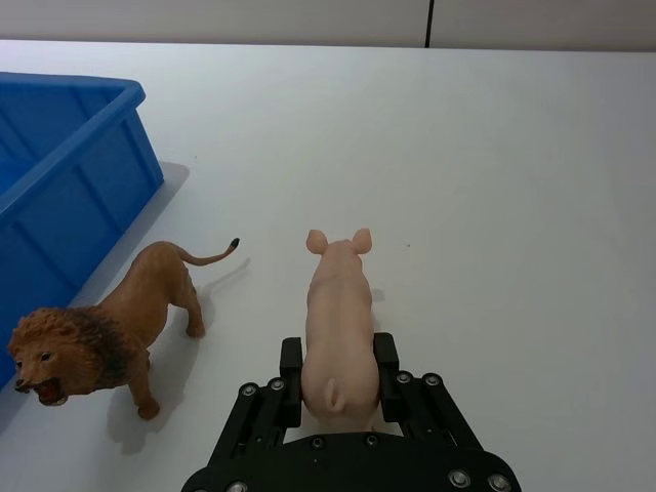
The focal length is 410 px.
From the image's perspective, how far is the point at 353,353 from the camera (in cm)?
15.1

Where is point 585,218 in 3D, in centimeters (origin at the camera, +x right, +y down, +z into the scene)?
(16.1, -1.7, 24.9)

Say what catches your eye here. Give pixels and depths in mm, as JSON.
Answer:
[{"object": "pig", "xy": [338, 308], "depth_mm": 162}, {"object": "lion", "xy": [124, 329], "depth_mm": 157}]

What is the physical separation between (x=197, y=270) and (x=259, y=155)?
0.118m

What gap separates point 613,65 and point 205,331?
426mm

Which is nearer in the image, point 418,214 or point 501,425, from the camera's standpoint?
point 501,425

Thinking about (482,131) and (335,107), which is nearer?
(482,131)

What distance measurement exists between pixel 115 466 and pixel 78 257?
11.8cm

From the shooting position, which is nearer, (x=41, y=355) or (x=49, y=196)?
(x=41, y=355)

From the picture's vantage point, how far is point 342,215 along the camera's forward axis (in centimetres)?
26.6

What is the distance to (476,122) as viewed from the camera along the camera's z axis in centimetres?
32.8

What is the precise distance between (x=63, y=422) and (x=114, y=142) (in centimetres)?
15.5

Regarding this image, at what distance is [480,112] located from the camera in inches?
13.31

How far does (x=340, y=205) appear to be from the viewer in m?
0.274

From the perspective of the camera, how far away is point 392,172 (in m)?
0.294

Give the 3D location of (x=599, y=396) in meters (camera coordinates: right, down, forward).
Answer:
(0.121, 0.067, 0.178)

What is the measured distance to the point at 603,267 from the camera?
0.735 feet

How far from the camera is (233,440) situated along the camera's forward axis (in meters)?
0.122
